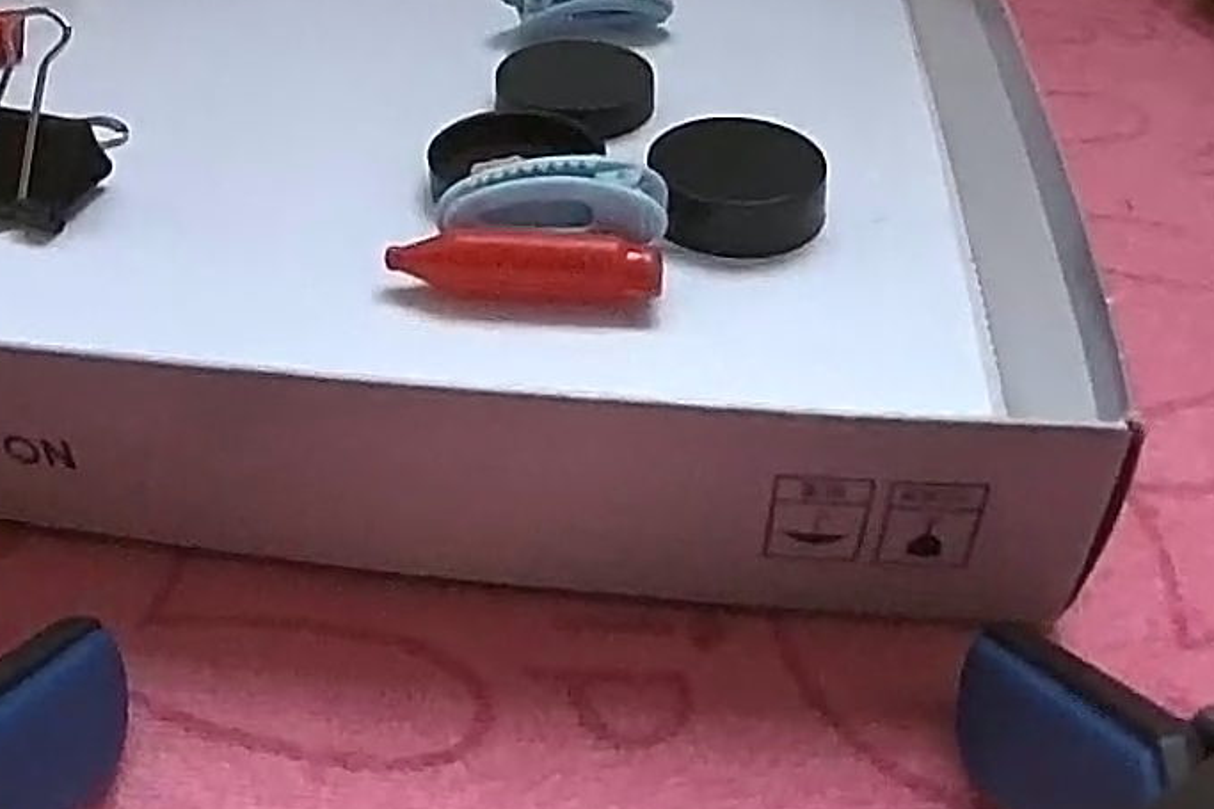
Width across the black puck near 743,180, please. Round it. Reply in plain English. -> Best guess: 0.03 m.
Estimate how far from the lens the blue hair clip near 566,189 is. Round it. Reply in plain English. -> Looks like 0.22 m.
